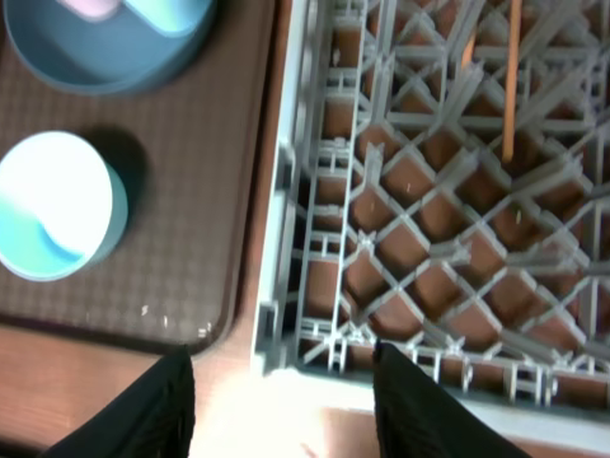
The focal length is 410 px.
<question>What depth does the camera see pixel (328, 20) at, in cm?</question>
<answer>32.4</answer>
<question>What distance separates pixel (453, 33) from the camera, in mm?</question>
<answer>306</answer>
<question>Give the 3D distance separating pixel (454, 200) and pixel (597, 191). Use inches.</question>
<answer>3.6</answer>
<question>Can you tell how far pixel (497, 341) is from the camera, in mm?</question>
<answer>305</answer>
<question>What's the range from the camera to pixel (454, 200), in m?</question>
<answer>0.315</answer>
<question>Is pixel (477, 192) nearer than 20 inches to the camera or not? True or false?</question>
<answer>true</answer>
